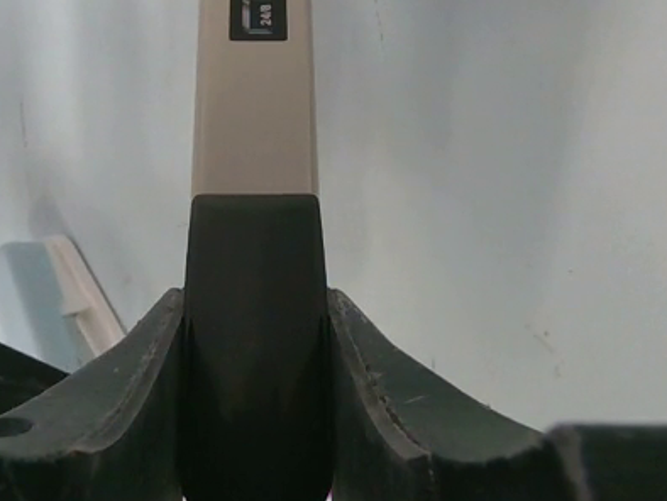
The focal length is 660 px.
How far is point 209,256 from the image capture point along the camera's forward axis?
0.416 ft

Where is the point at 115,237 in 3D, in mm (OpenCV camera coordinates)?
(-103, -7, 301)

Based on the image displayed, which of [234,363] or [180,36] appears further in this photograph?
[180,36]

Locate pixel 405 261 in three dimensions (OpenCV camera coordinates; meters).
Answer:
(0.023, 0.003, 0.227)

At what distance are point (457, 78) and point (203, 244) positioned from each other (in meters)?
0.114

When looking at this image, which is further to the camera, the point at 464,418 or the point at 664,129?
the point at 664,129

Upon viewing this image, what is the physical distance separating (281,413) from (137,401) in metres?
0.039

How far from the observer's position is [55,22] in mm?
299

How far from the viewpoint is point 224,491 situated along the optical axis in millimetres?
115

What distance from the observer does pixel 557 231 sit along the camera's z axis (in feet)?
0.656

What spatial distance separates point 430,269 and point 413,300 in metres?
0.013

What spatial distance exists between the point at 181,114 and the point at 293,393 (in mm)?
179

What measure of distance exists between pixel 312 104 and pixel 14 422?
3.72 inches

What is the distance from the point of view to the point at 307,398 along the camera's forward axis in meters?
0.120

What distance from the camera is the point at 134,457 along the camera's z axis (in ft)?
0.267

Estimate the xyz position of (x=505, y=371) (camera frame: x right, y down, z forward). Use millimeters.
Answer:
(53, 37, 215)

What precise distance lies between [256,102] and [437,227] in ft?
0.313

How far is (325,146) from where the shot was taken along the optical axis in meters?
0.235

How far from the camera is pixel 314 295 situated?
0.126 m

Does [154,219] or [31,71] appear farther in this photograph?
[31,71]

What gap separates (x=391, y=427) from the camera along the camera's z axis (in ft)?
0.251

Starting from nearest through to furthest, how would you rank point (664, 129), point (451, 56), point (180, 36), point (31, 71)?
point (664, 129), point (451, 56), point (180, 36), point (31, 71)

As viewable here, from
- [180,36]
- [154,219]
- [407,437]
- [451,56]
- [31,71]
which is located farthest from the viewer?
[31,71]
